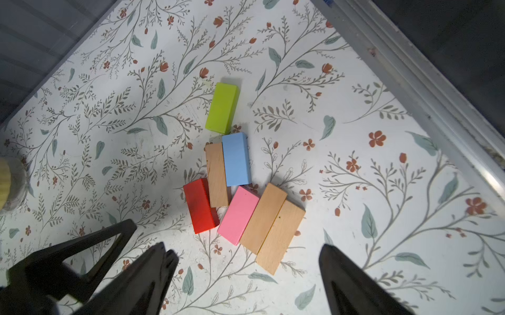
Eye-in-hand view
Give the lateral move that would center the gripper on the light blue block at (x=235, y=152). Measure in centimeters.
Left: 1.3 centimeters
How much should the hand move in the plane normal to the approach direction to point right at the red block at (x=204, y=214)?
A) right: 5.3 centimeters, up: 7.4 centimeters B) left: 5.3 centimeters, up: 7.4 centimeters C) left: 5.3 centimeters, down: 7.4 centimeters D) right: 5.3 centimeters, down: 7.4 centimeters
C
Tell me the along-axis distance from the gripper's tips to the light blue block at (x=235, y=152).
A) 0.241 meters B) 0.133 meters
B
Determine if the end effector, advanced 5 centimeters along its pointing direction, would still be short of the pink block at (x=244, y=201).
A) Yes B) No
A
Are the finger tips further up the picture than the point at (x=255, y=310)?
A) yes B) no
A
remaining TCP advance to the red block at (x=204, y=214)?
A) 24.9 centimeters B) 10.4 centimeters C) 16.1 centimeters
B
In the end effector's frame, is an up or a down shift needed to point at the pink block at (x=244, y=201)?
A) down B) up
A
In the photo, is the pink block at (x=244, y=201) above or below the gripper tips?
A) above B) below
A
